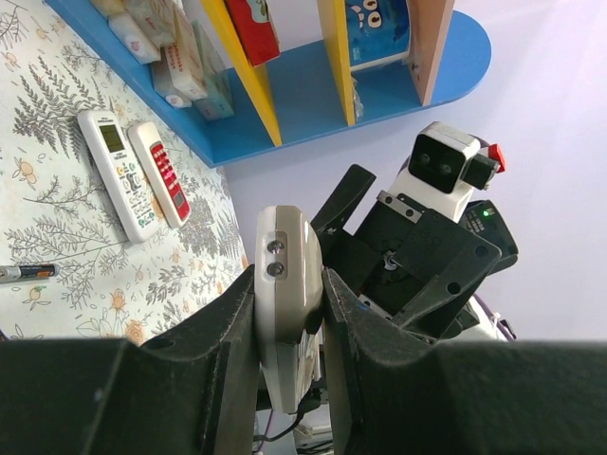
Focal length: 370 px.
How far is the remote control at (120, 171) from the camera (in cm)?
34.6
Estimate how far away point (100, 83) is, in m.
0.395
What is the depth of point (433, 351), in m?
0.034
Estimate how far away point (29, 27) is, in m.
0.312
